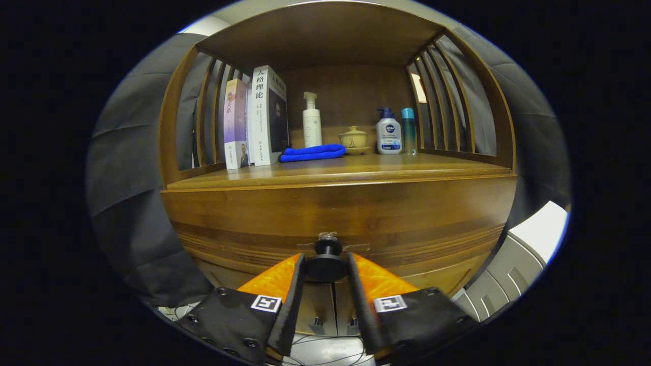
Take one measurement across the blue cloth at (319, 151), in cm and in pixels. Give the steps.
True span ≈ 13.0 cm
Endpoints: (281, 155), (344, 150)
Apparent span = √((344 - 281)² + (155 - 150)²) = 63 px
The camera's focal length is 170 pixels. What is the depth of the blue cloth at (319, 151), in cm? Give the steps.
Distance from the camera = focal length × true span / apparent span = 170 × 13.0 / 63 = 35.1 cm
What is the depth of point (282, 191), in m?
0.153
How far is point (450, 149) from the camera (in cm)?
29.4
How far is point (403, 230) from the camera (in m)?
0.155
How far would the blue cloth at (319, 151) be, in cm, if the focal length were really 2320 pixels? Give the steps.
Distance from the camera = focal length × true span / apparent span = 2320 × 13.0 / 63 = 478.7 cm
